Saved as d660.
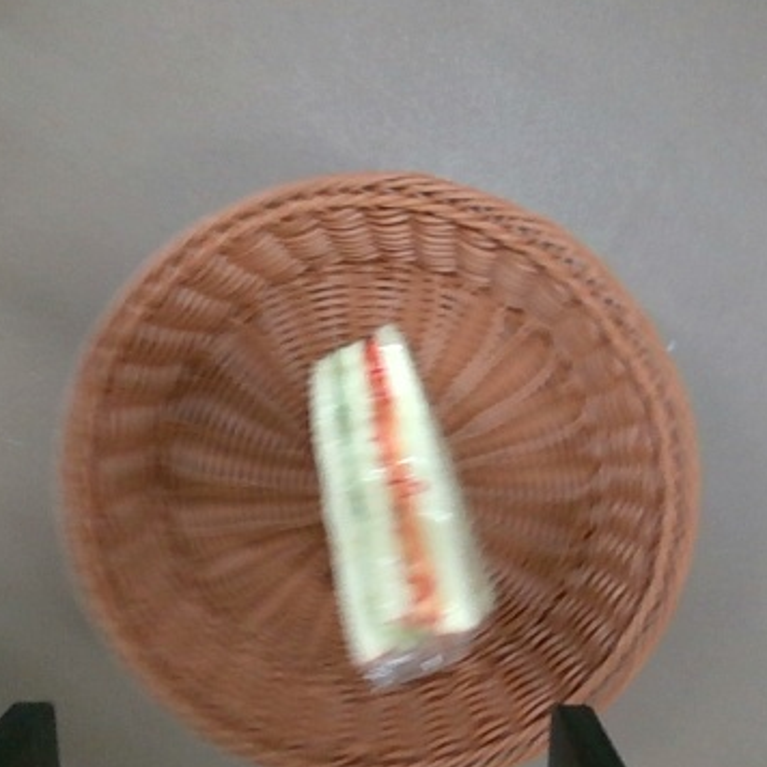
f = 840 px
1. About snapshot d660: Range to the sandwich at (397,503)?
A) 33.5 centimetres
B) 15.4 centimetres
A
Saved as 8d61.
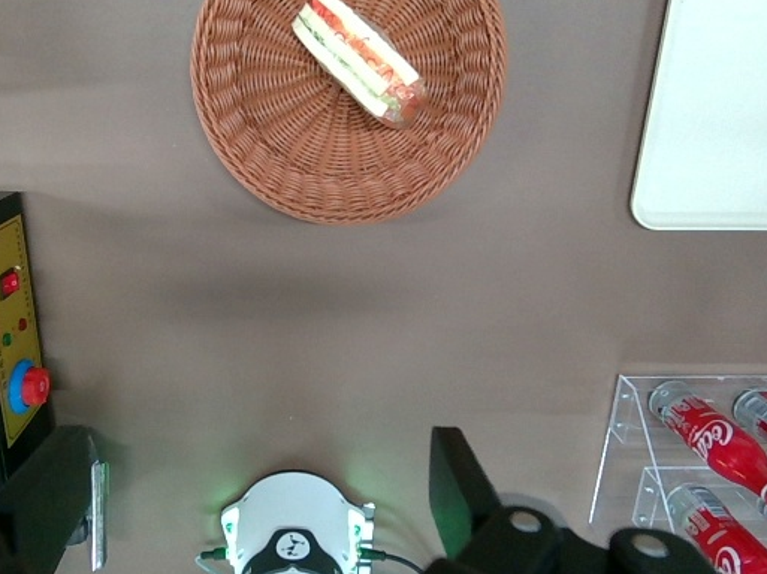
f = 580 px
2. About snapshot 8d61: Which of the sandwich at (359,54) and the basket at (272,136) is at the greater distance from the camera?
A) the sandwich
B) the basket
B
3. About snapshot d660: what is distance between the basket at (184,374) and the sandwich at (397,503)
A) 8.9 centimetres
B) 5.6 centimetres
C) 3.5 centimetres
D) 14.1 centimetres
D
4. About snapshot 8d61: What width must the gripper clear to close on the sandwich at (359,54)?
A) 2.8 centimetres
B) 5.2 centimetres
B
